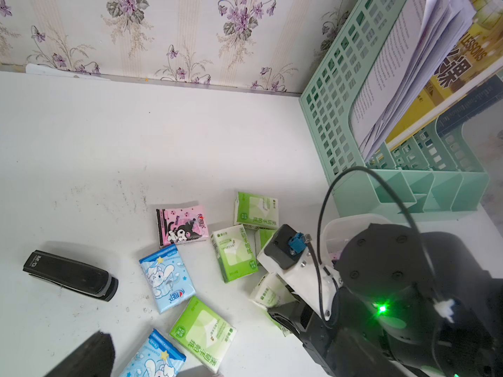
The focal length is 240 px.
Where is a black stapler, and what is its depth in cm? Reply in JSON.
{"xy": [76, 275], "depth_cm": 28.5}
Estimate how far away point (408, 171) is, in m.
0.436
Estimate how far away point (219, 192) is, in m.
0.429
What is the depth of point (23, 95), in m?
0.416
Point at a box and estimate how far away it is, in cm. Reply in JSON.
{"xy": [200, 330], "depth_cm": 30.6}
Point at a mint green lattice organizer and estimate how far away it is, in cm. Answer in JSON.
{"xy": [416, 163], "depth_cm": 48.4}
